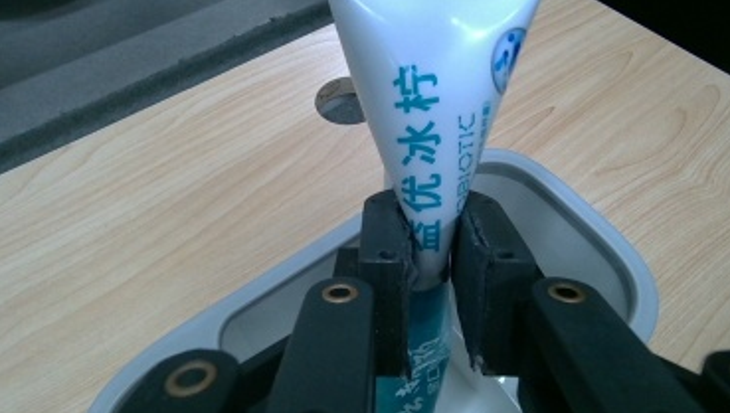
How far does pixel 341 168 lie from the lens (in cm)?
28.4

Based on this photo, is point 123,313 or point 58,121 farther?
point 58,121

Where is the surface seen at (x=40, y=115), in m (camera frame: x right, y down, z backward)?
(-0.857, -0.241, -1.166)

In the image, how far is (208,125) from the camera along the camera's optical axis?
0.310m

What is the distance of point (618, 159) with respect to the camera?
277 mm

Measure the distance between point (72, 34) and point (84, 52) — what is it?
10.8 centimetres

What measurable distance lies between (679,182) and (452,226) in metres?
0.254

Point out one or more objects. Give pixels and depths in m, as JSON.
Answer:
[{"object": "toothpaste tube", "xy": [430, 83], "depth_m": 0.071}]

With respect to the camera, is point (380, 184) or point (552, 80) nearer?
point (380, 184)

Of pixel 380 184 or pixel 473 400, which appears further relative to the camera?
pixel 380 184

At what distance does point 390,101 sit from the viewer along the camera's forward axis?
74mm

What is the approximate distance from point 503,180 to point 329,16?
1.356 meters

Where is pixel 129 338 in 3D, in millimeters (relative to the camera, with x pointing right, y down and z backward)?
(-124, 70, -232)

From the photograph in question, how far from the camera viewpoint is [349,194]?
0.895ft

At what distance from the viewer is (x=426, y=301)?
0.318 ft

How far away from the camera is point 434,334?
0.333 feet

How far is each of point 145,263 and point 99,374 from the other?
6.1 centimetres

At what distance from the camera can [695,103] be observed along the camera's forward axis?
300 mm
